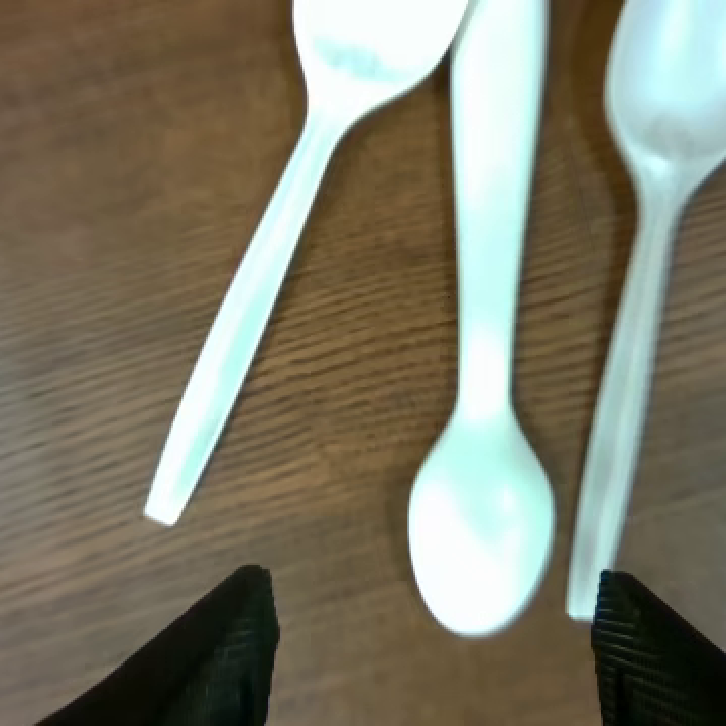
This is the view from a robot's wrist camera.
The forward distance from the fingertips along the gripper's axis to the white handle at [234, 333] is 70 mm.
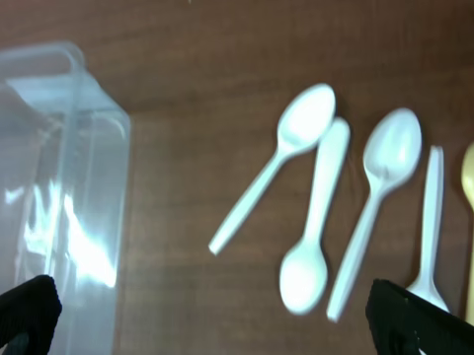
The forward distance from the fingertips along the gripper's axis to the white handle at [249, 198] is 171 mm.
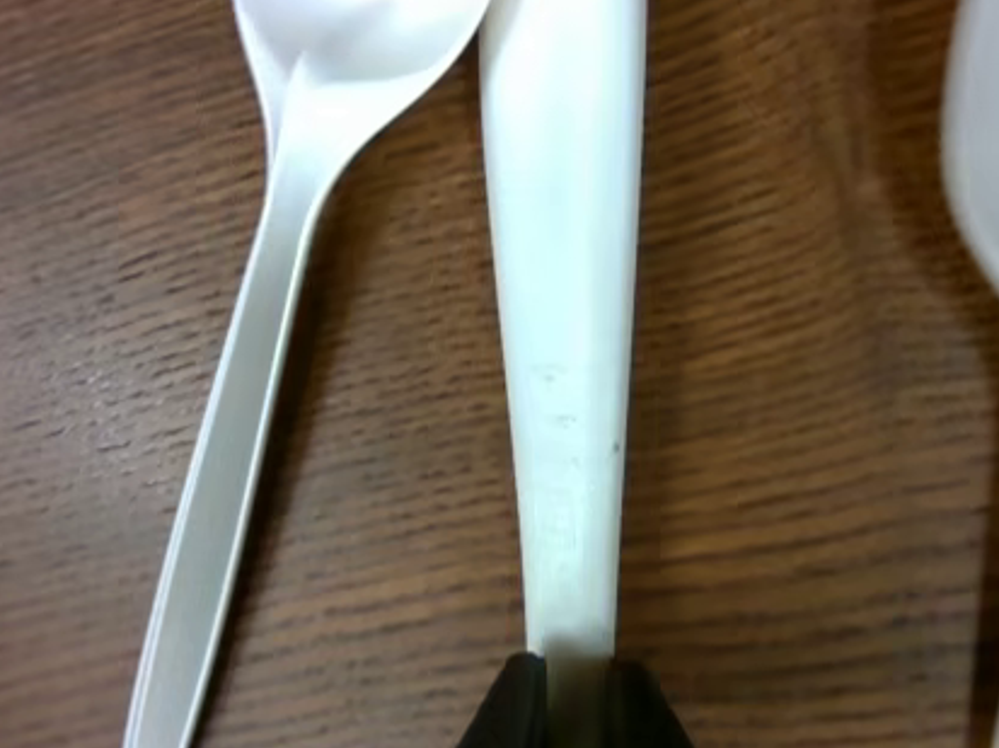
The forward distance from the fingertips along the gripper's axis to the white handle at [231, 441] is 22 mm.
